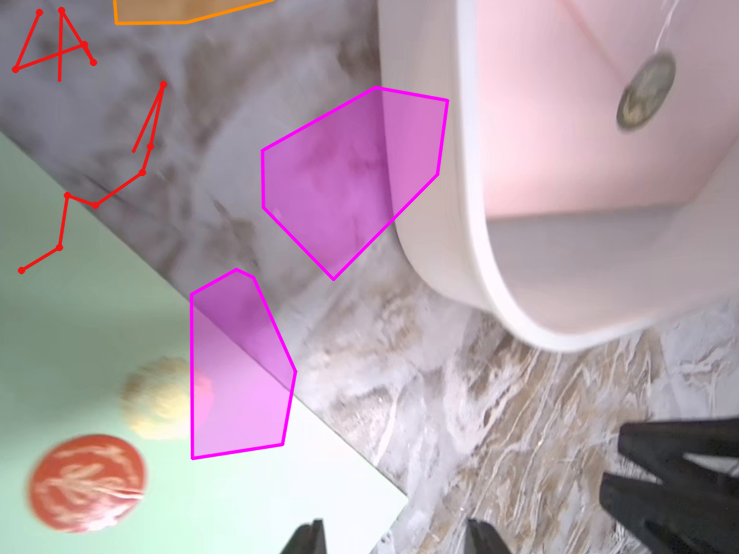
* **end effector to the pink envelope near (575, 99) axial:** 12 cm
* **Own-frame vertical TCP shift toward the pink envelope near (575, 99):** up
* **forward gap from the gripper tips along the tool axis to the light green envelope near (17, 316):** 3 cm
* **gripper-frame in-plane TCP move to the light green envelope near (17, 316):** 10 cm to the left, 4 cm up
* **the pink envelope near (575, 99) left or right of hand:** right
